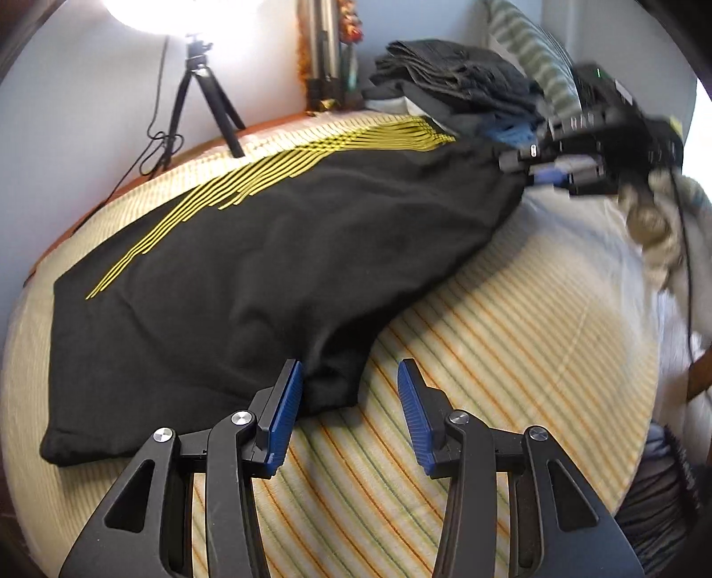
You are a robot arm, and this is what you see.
Checking point (x=444, y=460) against the tripod at (x=210, y=97), the farther from the camera turns out to be the tripod at (x=210, y=97).
In this image, the depth of the striped bedsheet at (x=512, y=320) is roughly 133 millimetres.
Judging by eye, point (x=347, y=363) is 117 millimetres from the camera.
